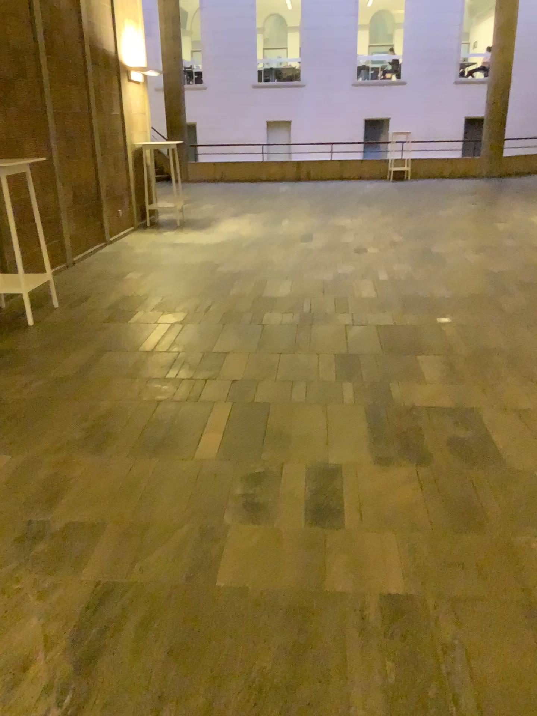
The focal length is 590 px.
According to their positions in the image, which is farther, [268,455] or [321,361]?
[321,361]

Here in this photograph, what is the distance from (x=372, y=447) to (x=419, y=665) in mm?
1185

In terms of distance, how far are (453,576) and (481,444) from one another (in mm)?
941

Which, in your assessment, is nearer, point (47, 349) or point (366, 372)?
point (366, 372)

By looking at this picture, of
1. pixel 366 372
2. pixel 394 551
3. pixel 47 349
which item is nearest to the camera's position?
pixel 394 551

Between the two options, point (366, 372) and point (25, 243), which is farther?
point (25, 243)

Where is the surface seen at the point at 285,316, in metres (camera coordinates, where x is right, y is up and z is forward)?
(0.14, 0.26, 4.59)

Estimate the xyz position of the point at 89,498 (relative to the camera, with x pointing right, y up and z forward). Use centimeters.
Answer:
(-72, -60, 240)

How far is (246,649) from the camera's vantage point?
66.3 inches

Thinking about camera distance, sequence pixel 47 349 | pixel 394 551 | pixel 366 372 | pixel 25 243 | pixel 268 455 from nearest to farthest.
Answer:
pixel 394 551, pixel 268 455, pixel 366 372, pixel 47 349, pixel 25 243

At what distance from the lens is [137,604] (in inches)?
73.0

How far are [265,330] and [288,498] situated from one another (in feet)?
6.74

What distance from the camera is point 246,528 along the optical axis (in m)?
2.20

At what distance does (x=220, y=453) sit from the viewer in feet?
8.91

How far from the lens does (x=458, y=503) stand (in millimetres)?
2330

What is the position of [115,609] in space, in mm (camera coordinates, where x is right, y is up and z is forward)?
(-471, -801, 1835)

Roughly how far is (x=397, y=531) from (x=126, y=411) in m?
1.58

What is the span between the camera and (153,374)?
11.7ft

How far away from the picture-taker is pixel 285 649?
5.53ft

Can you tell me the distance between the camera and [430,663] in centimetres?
164

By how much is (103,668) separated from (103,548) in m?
0.53

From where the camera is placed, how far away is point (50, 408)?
3.17m

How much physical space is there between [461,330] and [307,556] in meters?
2.64
